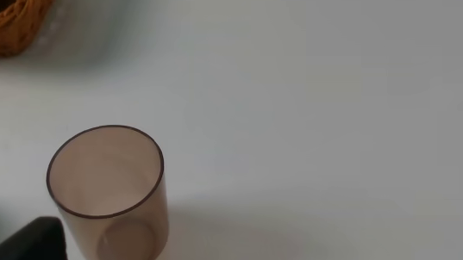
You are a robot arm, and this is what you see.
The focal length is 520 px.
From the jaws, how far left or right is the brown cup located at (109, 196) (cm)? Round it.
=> 11 centimetres to the left, more or less.
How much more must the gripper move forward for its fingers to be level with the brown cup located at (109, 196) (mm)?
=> Roughly 232 millimetres.
